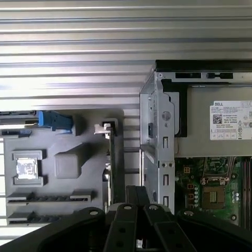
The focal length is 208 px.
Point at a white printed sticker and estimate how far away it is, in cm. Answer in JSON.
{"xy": [243, 119], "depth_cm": 22.5}
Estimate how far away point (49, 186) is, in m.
0.37
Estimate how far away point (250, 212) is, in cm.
36.6
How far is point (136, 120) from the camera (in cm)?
37.9
